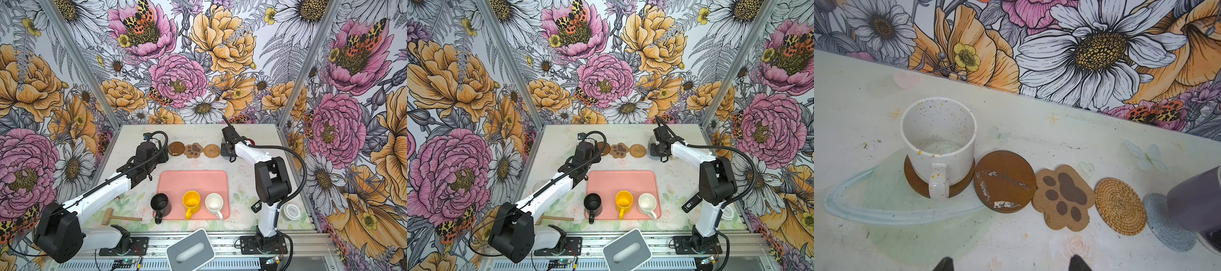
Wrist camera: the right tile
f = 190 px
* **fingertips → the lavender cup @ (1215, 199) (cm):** 34.7
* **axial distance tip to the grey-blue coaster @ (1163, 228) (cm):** 19.9
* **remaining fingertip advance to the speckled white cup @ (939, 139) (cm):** 23.2
